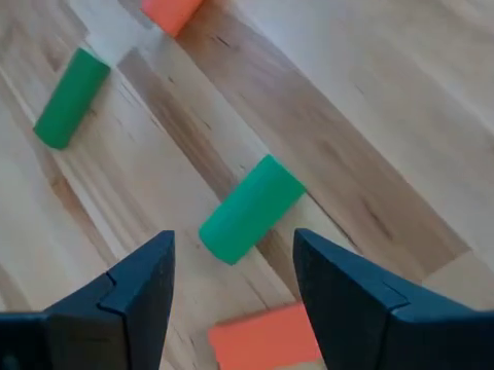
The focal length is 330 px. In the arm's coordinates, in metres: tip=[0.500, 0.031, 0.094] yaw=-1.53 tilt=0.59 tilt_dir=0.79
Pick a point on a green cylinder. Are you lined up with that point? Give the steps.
Green cylinder: pixel (251, 210)
Where the gripper would land: (290, 226)
Gap right in the image: about -0.017 m
Gap up in the image: about 0.010 m
Image right, in the arm's axes = (cos(yaw), sin(yaw)) = (cos(-1.53), sin(-1.53)) = (0.041, -0.999)
Image up, in the arm's axes = (-sin(yaw), cos(yaw)) = (0.999, 0.041)
Move = gap right * image right + gap up * image up = -0.017 * (0.041, -0.999) + 0.010 * (0.999, 0.041) = (0.009, 0.017) m
Target = tip + move = (0.500, 0.031) + (0.009, 0.017) = (0.509, 0.048) m
Length of the move = sqrt(0.009^2 + 0.017^2) = 0.019 m
Lined up (within 0.02 m)? 0.019 < 0.02, so yes
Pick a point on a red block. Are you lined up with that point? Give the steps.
Red block: pixel (268, 339)
Where the gripper would land: (290, 226)
Gap right in the image: about -0.011 m
Gap up in the image: about -0.063 m
Image right, in the arm's axes = (cos(yaw), sin(yaw)) = (cos(-1.53), sin(-1.53)) = (0.041, -0.999)
Image up, in the arm's axes = (-sin(yaw), cos(yaw)) = (0.999, 0.041)
Move = gap right * image right + gap up * image up = -0.011 * (0.041, -0.999) + (-0.063) * (0.999, 0.041) = (-0.063, 0.008) m
Target = tip + move = (0.500, 0.031) + (-0.063, 0.008) = (0.437, 0.039) m
Length of the move = sqrt((-0.063)^2 + 0.008^2) = 0.064 m
Lined up (within 0.02 m)? 0.064 >= 0.02, so no
